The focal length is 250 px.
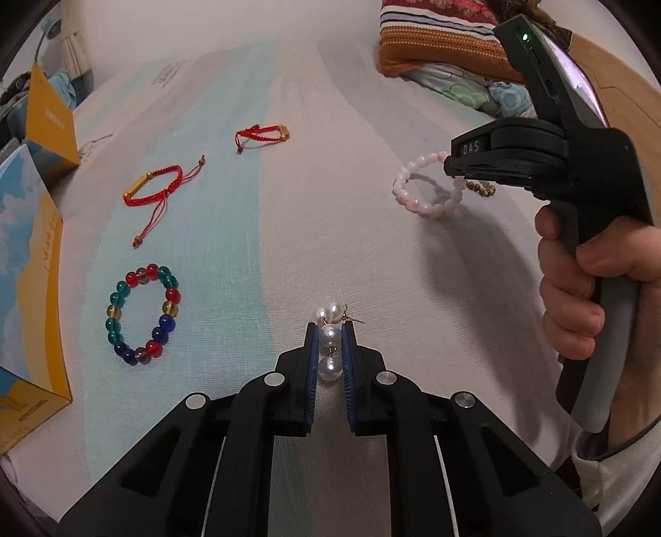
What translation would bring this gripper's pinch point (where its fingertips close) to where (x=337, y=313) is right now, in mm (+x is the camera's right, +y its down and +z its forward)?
(5, -11, 15)

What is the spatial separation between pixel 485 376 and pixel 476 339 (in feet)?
0.087

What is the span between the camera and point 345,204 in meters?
0.202

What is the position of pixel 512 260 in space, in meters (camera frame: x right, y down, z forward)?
(0.171, -0.010, 0.192)

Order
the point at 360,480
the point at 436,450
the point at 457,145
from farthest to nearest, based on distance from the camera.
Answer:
the point at 457,145 → the point at 360,480 → the point at 436,450

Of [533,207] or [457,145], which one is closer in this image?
[457,145]

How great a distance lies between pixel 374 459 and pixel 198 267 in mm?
157

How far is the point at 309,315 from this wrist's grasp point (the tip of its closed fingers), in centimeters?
2.0

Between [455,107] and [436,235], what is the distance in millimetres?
584

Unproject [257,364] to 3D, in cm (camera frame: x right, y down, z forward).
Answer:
(-3.8, 5.0, 12.7)

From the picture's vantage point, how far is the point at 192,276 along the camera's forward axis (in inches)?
5.94

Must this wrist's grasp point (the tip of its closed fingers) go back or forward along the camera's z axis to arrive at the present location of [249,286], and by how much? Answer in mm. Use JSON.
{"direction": "forward", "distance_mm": 21}

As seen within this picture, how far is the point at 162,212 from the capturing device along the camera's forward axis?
0.591 ft

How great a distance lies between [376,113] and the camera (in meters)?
0.358

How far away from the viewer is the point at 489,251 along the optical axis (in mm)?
193

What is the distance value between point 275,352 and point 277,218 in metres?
0.100

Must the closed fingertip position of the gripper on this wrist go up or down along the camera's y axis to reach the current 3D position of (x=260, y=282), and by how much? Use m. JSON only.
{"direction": "up", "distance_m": 0.028}

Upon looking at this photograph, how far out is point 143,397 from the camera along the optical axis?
0.342ft

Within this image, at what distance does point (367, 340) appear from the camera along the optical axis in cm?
14.1

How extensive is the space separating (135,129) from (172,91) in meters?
0.256

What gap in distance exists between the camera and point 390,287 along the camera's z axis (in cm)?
16.2

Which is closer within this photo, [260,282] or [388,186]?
[260,282]

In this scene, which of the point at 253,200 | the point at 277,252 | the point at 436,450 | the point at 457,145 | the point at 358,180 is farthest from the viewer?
the point at 358,180

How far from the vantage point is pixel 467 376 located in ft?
0.433

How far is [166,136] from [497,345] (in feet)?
1.482

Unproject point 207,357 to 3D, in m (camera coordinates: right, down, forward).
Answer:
(-0.068, 0.048, 0.125)

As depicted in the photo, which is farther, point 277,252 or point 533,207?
point 533,207
